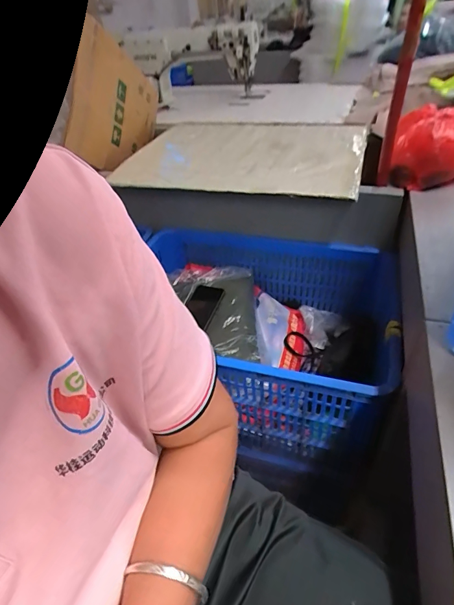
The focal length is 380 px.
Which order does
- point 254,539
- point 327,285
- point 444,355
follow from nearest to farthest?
point 254,539 → point 444,355 → point 327,285

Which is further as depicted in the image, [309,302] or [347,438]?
[309,302]

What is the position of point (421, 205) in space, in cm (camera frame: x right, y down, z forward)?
(39.4, -19.8, 77.5)

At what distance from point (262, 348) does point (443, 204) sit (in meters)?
0.475

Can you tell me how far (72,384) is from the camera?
20.6 centimetres

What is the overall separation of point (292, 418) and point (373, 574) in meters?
0.346

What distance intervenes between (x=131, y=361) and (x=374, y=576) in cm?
34.9

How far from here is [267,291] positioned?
40.14 inches

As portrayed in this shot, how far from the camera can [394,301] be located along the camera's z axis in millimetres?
799

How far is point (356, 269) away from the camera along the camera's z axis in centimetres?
88.2

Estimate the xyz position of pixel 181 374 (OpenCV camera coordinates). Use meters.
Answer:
(-0.036, 0.057, 0.301)

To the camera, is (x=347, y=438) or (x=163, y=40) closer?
(x=347, y=438)

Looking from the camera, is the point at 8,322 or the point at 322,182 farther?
the point at 322,182

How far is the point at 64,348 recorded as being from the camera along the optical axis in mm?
205

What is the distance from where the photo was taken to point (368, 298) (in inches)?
34.66

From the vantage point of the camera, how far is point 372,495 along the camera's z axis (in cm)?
76.0

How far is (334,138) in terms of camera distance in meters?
1.010

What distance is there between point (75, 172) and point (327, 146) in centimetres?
92.7

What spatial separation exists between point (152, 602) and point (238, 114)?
1479mm

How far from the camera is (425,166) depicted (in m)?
0.771

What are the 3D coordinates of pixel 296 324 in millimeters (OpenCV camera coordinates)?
(175, 57, 968)

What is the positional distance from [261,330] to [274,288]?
0.475 feet

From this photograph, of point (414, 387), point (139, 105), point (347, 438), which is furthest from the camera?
point (139, 105)
